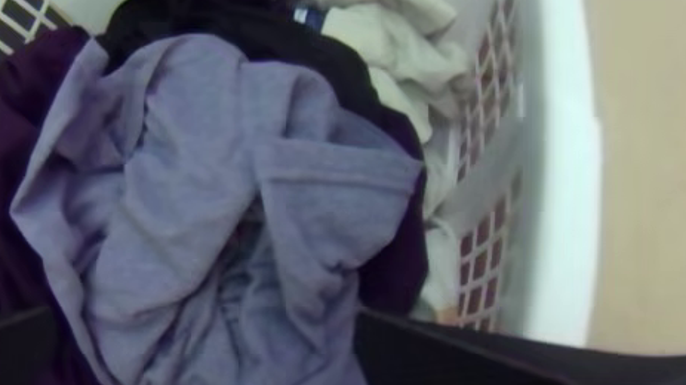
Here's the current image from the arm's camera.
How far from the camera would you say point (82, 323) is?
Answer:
Approx. 8.5 in.
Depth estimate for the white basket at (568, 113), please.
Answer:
Approx. 7.0 in.
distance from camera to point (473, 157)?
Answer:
Approx. 13.7 in.
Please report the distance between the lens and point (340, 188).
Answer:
Approx. 8.9 in.
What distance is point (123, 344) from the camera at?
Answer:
Approx. 8.6 in.
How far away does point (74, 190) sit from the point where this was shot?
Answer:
Approx. 9.4 in.
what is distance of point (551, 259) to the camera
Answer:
Approx. 6.4 in.
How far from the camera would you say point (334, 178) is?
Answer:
Approx. 8.9 in.
